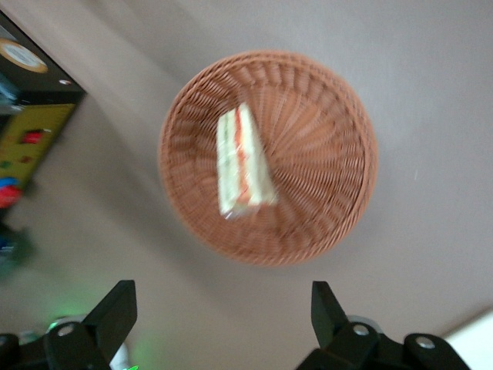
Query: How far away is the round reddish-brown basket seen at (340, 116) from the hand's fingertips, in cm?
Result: The fingertips are 29.7 cm from the round reddish-brown basket seen at (340, 116).
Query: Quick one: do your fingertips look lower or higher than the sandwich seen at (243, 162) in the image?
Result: The fingertips are lower in the image.
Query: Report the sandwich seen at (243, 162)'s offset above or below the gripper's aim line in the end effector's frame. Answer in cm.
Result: The gripper's vertical error to the sandwich seen at (243, 162), expressed in its own frame, is 5.1 cm up.
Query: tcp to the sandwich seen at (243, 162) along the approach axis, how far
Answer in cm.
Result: Estimated 21.2 cm.
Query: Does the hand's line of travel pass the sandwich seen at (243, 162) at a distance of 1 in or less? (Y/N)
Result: N.
